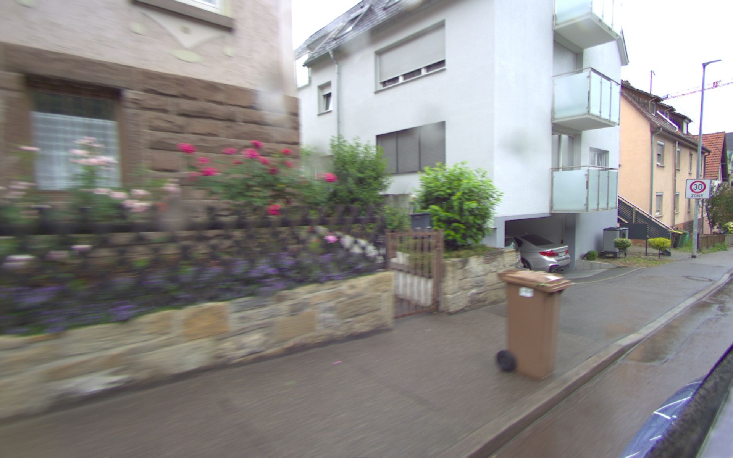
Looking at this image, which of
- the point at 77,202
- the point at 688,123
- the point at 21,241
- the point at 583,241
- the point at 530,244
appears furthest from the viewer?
the point at 688,123

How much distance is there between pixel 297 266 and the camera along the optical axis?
3845 millimetres

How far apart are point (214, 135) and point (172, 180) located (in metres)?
1.42

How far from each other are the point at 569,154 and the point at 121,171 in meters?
13.7

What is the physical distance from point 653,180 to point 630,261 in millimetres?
10233

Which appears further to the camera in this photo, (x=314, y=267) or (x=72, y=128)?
(x=72, y=128)

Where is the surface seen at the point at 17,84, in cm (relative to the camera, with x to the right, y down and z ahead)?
(-343, -135, 378)

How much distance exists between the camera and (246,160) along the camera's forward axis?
483 centimetres

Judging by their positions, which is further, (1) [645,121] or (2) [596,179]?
(1) [645,121]

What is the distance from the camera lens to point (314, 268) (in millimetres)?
3970

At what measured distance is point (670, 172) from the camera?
75.0 feet

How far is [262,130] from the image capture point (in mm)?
5549

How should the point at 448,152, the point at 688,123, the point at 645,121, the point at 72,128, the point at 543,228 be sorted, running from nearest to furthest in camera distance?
the point at 72,128 < the point at 448,152 < the point at 543,228 < the point at 645,121 < the point at 688,123

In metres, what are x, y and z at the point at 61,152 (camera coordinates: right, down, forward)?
(-3.33, -0.77, 4.19)

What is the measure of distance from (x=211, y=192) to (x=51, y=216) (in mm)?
1324

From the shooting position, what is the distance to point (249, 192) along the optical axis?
4234 mm

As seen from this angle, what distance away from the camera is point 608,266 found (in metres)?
12.9

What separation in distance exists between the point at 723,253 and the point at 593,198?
13.5 metres

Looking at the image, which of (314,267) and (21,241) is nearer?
(21,241)

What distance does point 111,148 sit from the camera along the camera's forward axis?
4.52m

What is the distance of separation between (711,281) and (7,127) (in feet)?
46.6

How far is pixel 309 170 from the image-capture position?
449 centimetres

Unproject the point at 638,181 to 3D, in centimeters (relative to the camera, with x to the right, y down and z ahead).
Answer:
(1499, -227, 2052)
